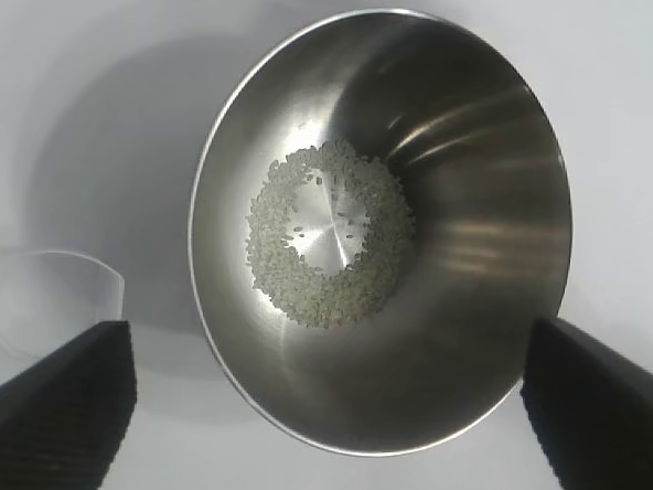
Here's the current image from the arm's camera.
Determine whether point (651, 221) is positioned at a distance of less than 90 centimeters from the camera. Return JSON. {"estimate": true}
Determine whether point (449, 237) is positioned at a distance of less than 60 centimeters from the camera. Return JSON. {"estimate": true}
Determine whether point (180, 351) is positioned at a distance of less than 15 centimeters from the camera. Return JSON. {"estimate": false}
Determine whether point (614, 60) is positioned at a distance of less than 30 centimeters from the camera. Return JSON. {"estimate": false}
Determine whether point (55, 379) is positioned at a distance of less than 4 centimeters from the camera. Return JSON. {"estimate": false}
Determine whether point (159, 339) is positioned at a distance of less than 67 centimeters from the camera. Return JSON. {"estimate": true}
